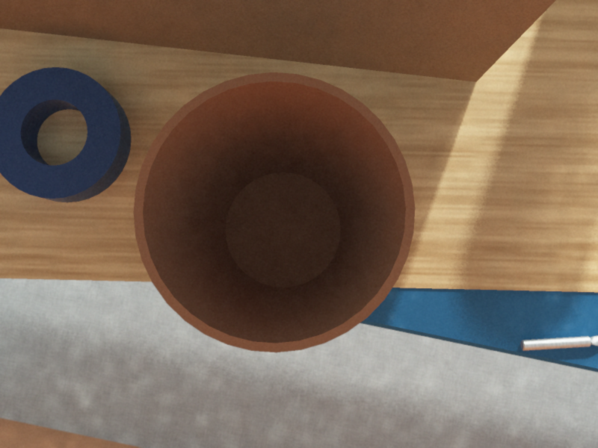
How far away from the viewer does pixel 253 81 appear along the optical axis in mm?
204

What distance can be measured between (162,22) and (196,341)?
787mm

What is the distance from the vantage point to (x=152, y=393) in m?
1.01

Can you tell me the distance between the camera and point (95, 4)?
27.5 centimetres

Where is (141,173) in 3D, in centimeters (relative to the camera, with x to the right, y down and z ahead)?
(-5.1, -1.6, 20.2)

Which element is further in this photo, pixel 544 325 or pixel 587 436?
pixel 587 436

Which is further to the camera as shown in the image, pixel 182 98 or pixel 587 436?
pixel 587 436

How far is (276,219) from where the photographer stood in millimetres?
312

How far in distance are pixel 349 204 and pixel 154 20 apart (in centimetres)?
12.3

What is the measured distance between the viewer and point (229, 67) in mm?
321

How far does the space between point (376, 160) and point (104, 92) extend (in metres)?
0.15

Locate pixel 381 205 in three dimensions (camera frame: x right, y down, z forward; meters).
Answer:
(0.030, -0.007, 0.230)

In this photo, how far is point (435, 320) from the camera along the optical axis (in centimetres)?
31.3

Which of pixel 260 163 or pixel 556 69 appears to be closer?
pixel 260 163

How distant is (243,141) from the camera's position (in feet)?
0.83

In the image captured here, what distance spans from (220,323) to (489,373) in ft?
2.94

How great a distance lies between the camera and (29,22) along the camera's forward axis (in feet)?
1.01
